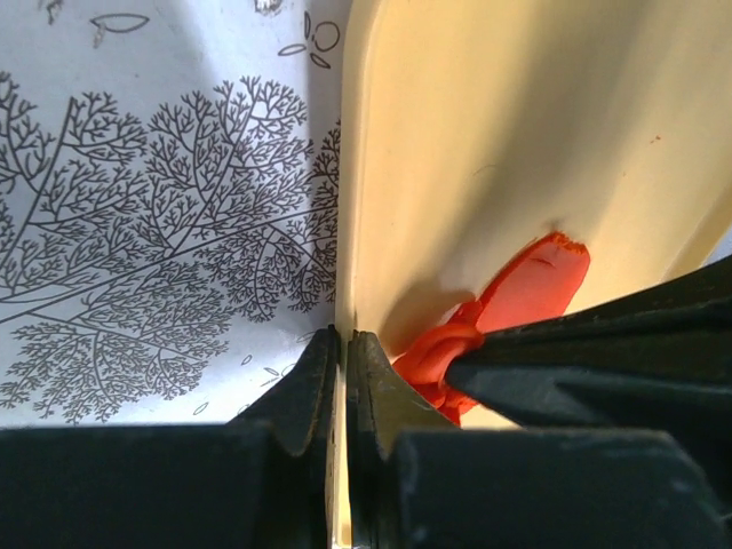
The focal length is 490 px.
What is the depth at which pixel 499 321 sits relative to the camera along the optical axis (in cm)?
19.5

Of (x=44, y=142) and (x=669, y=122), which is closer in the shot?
(x=44, y=142)

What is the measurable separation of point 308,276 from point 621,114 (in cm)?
11.2

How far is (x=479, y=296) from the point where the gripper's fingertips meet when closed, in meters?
0.059

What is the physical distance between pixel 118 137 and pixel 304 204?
0.043 metres

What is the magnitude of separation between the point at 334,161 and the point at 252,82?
28mm

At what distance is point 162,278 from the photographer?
10.7 cm

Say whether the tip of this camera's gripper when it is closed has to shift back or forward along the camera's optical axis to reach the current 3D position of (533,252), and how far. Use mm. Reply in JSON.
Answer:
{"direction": "forward", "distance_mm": 28}

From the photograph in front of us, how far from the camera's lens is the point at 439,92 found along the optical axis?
112 mm

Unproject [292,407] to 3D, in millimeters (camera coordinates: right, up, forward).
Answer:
(-13, -23, 84)

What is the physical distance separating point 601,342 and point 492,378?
0.032 m

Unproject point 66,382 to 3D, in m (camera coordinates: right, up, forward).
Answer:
(-0.070, -0.025, 0.112)

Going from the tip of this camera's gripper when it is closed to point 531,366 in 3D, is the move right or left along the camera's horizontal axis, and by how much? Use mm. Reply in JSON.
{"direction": "right", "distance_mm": 52}

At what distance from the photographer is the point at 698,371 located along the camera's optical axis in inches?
4.39

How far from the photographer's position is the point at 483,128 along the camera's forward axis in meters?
0.127

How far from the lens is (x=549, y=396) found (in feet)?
0.464

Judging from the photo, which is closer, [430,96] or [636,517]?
[636,517]

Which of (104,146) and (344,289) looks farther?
(344,289)

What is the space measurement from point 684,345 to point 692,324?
12 mm

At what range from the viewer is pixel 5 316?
94mm

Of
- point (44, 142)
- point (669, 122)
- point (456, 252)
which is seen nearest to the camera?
point (44, 142)

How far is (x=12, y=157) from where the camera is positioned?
0.253ft

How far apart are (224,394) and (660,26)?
0.540 ft

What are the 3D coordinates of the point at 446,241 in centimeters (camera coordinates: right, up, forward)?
(2.4, 1.0, 15.0)

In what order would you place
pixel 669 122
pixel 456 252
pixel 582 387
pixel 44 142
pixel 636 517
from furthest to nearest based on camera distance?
pixel 669 122, pixel 456 252, pixel 582 387, pixel 44 142, pixel 636 517

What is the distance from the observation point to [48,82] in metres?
0.073

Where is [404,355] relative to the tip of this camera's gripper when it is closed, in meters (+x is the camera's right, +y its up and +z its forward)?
(0.018, -0.008, 0.021)
